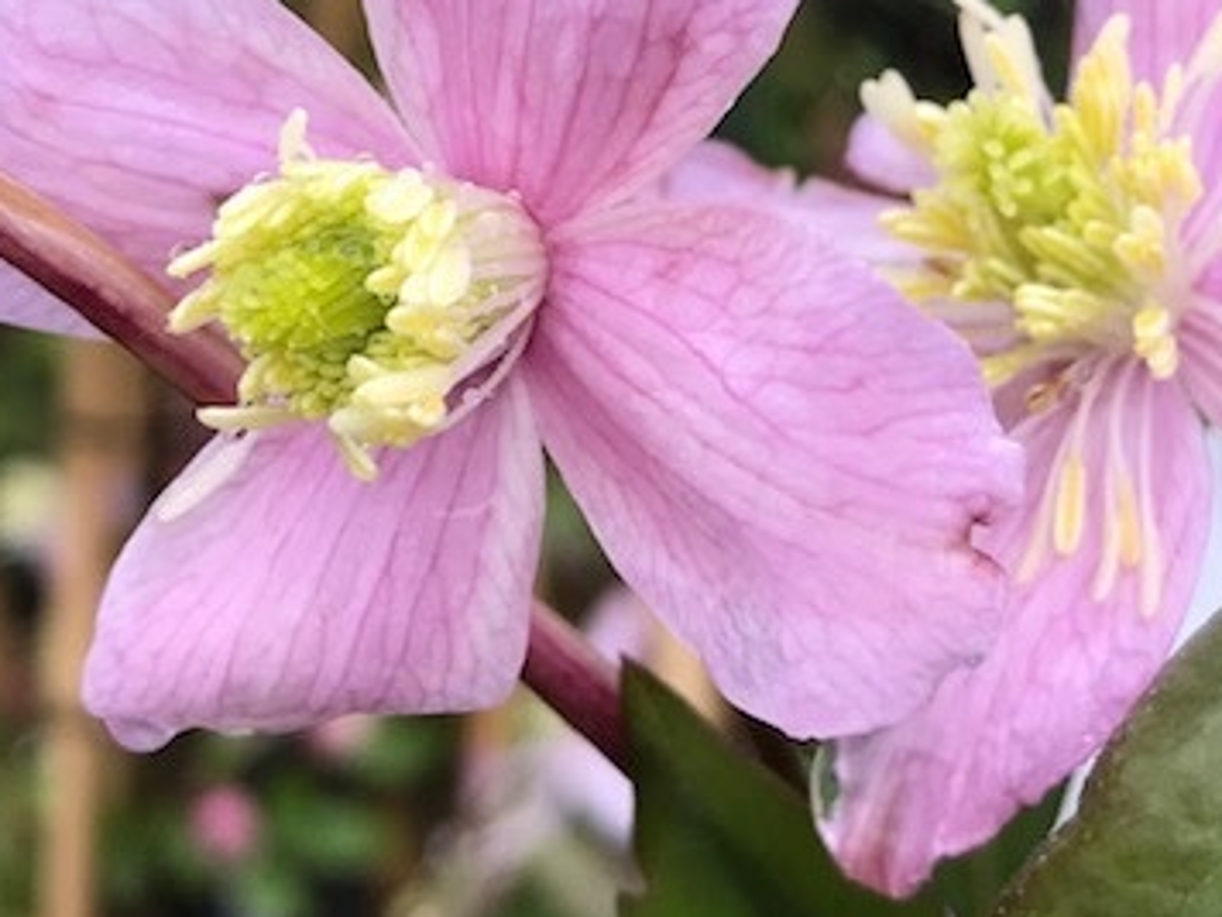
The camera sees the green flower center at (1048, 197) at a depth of 16 cm.
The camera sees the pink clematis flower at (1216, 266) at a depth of 16 cm.
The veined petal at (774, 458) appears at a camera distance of 14 cm.
